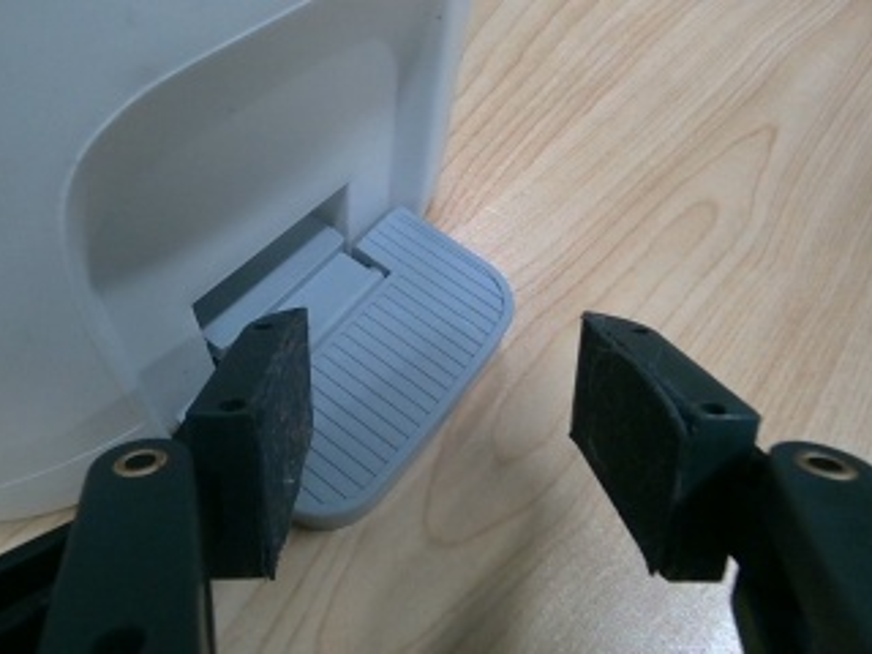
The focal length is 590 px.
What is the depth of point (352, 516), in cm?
10.9
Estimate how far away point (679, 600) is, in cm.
10.6
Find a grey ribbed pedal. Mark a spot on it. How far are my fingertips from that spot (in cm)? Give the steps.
Where the fingertips would meet: at (437, 366), depth: about 11.4 cm
Grey ribbed pedal: at (410, 339), depth: about 12.3 cm
Forward = object depth - fingertip depth = 12.3 - 11.4 = 0.9 cm
Right of the fingertips: about -0.5 cm
Down from the fingertips: about -0.5 cm
Distance = sqrt(forward^2 + right^2 + down^2) = sqrt(0.9^2 + (-0.5)^2 + (-0.5)^2) = 1.1 cm
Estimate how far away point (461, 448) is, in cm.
12.2
